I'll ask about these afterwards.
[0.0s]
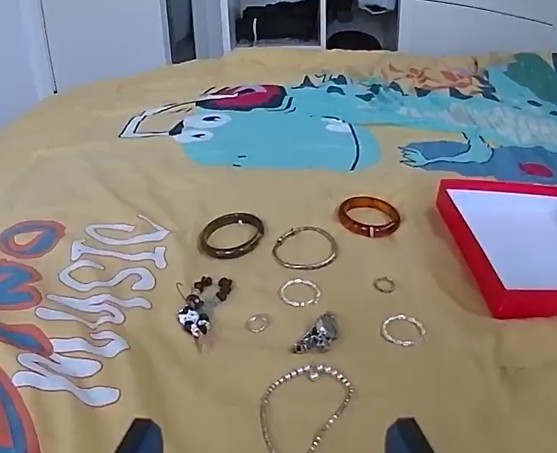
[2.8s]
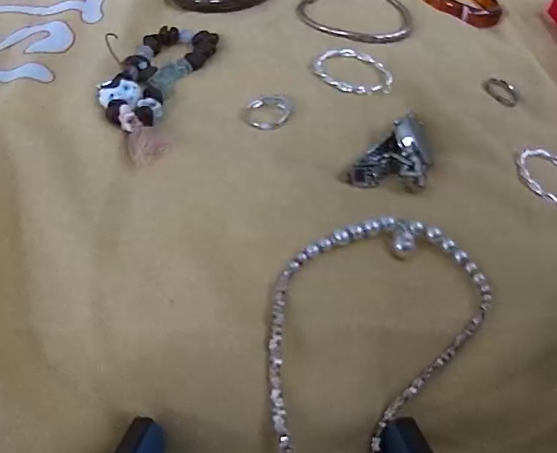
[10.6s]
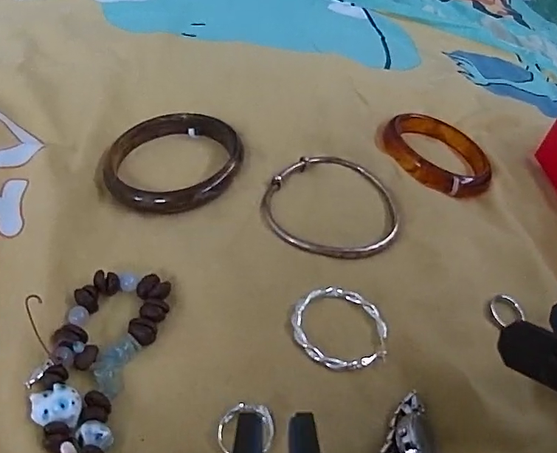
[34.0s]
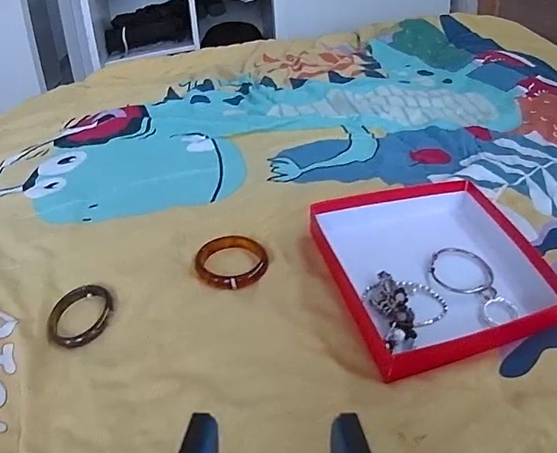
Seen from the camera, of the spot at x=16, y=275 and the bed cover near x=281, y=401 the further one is the spot at x=16, y=275.
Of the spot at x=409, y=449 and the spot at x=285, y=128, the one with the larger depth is the spot at x=285, y=128.
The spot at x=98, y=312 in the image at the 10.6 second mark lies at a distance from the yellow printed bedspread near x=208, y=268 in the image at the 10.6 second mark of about 0.049 metres.
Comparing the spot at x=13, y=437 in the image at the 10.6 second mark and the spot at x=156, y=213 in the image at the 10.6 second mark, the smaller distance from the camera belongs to the spot at x=13, y=437 in the image at the 10.6 second mark.
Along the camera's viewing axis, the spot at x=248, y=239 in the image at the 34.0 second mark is 0.491 metres out.
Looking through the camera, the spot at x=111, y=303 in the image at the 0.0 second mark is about 0.410 metres away.
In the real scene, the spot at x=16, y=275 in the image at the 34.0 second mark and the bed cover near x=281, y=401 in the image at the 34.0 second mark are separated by 0.353 metres, point to point.
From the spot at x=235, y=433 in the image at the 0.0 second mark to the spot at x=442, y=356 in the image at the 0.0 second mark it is 0.186 metres.
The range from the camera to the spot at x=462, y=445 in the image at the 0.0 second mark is 0.280 metres.
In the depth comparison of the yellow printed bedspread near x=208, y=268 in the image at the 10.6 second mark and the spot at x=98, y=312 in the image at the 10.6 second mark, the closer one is the spot at x=98, y=312 in the image at the 10.6 second mark.
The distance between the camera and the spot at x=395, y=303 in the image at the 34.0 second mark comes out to 0.398 metres.
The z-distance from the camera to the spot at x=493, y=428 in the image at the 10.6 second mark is 0.147 metres.
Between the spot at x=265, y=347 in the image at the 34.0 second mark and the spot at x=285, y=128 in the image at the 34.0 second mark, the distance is 0.445 metres.
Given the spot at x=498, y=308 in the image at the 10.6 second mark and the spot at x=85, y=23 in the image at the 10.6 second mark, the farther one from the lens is the spot at x=85, y=23 in the image at the 10.6 second mark.
